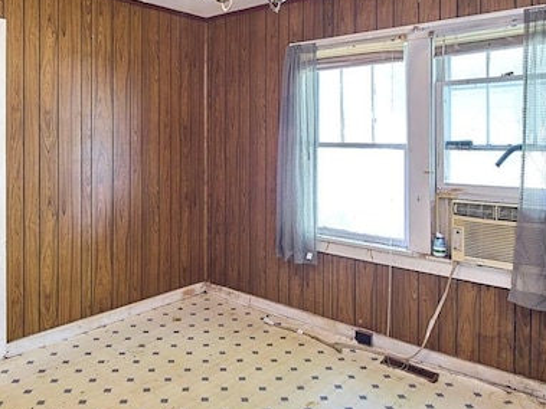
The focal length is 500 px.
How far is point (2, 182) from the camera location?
3.19 m

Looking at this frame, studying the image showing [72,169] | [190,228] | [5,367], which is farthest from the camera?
[190,228]

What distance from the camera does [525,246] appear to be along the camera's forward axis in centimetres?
290

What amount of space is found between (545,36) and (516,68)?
0.25 metres

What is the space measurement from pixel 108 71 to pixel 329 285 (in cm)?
241

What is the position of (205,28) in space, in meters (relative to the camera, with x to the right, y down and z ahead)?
(-0.63, -1.62, 4.60)

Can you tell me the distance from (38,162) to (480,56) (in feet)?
9.82

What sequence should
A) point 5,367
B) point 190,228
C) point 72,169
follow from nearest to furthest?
point 5,367, point 72,169, point 190,228

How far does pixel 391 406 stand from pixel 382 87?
2114mm

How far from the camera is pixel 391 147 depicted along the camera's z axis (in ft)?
11.7

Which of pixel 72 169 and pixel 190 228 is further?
pixel 190 228

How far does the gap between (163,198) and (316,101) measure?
1.60 metres

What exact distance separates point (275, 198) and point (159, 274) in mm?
1257

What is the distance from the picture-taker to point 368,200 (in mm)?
3740

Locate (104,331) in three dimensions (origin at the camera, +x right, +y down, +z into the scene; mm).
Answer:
(-1311, 991, 3767)

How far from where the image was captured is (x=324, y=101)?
12.8 ft

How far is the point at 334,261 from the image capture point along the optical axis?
3.87m

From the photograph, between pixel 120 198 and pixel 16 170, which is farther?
pixel 120 198

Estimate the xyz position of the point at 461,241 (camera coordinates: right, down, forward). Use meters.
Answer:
(1.18, 0.23, 3.22)

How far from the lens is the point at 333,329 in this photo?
152 inches

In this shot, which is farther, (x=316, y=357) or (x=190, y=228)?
(x=190, y=228)

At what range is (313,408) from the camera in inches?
109

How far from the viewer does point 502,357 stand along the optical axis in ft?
10.2
